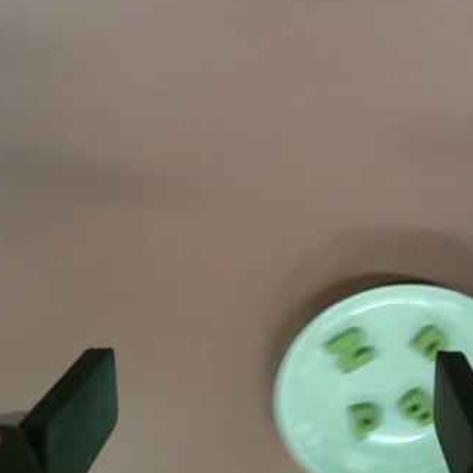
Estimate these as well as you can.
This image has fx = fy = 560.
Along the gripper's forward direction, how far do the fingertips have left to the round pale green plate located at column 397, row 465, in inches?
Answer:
11.6 in
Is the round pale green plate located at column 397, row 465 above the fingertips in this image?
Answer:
no
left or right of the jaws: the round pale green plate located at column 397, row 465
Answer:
right
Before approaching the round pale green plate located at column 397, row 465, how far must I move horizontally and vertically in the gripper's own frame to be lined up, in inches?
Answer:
right by 3.3 in; down by 8.5 in
